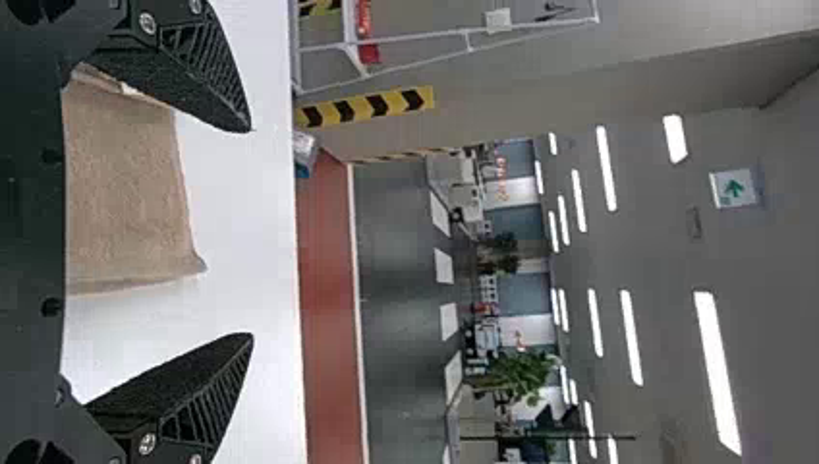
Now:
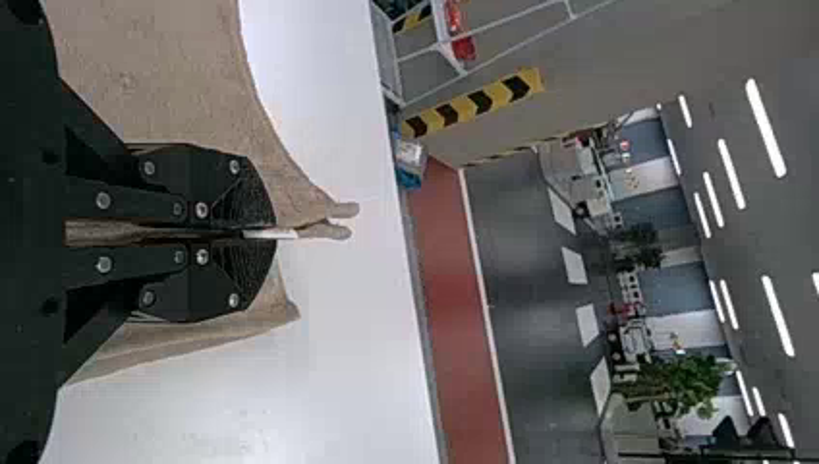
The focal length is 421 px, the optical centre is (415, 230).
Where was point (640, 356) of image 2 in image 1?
[489, 352]
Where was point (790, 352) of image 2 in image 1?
[600, 353]
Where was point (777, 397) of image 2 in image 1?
[587, 388]
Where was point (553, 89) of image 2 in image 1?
[444, 108]
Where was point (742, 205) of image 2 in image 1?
[584, 229]
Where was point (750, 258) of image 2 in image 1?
[584, 273]
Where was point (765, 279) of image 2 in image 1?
[591, 292]
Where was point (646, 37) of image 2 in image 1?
[526, 82]
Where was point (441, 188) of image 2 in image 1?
[328, 181]
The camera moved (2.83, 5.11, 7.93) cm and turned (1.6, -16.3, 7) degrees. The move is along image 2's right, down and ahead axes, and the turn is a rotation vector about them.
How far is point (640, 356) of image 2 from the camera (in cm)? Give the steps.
Match in image 1: (489, 352)
Lens distortion: small
Without the rotation = (489, 352) rotated by (-1.6, 16.3, -7) degrees = (641, 359)
Shift in y = 359 − 356 = 3 px, too small to triangulate
Estimated depth ≈ 838.4 cm
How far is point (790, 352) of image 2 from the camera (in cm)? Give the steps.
Match in image 1: (600, 353)
Lens distortion: small
Without the rotation = (600, 353) rotated by (-1.6, 16.3, -7) degrees = (790, 355)
Shift in y = 355 − 352 = 3 px, too small to triangulate
Estimated depth ≈ 631.9 cm
